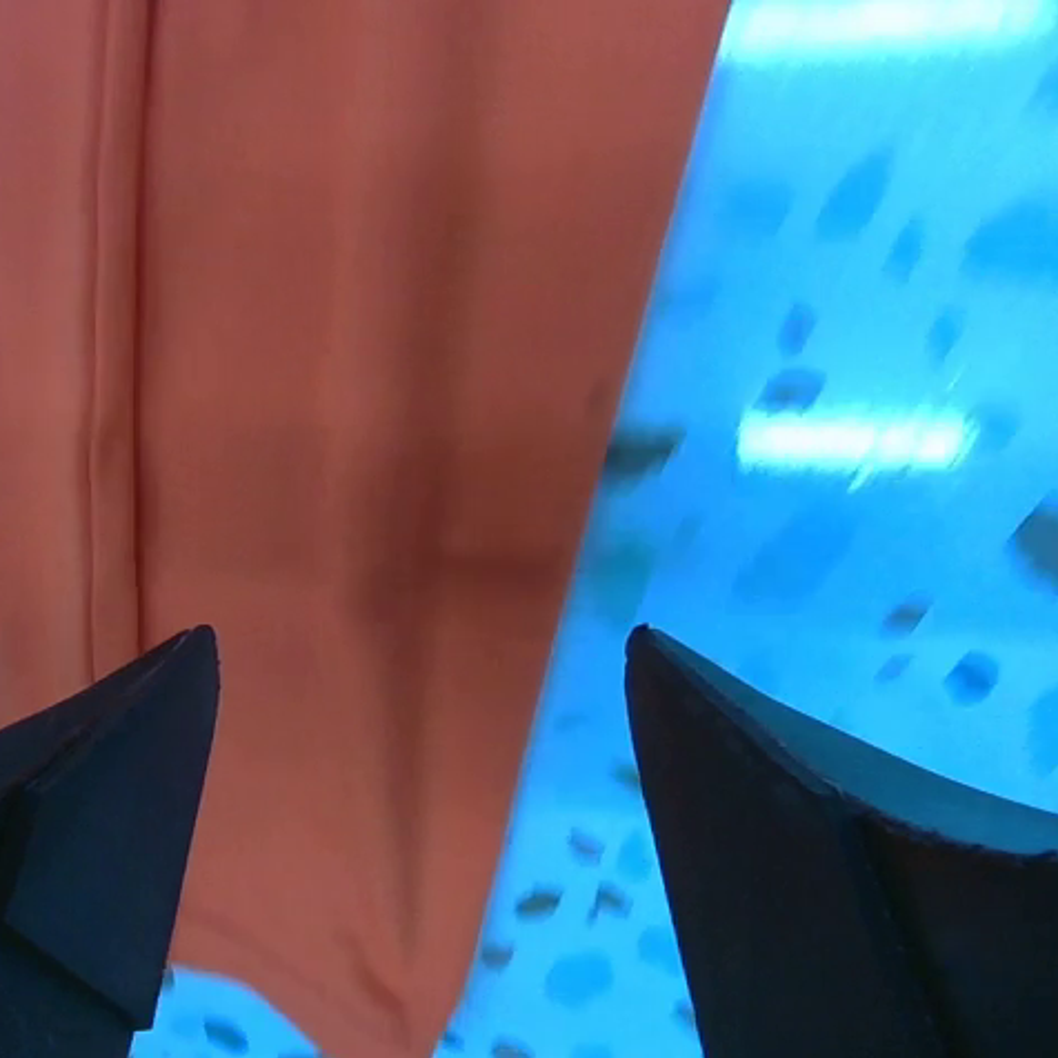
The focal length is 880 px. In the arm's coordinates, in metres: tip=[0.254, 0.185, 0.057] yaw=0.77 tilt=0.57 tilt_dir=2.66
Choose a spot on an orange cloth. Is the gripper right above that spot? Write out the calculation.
Orange cloth: at (132, 321)
Spot straight below the gripper: (464, 562)
Gap right in the picture ≈ -0.071 m
Gap up in the picture ≈ 0.051 m
Picture right, in the arm's axes = (cos(yaw), sin(yaw)) = (cos(0.77), sin(0.77)) = (0.718, 0.696)
Picture up, in the arm's axes = (-sin(yaw), cos(yaw)) = (-0.696, 0.718)
Move = gap right × picture right + gap up × picture up = -0.071 × (0.718, 0.696) + 0.051 × (-0.696, 0.718) = (-0.086, -0.013) m
Target = tip + move = (0.254, 0.185) + (-0.086, -0.013) = (0.168, 0.172) m
Length of the move = √((-0.086)² + (-0.013)²) = 0.087 m
Lined up (within 0.02 m)? 0.087 ≥ 0.02, so no
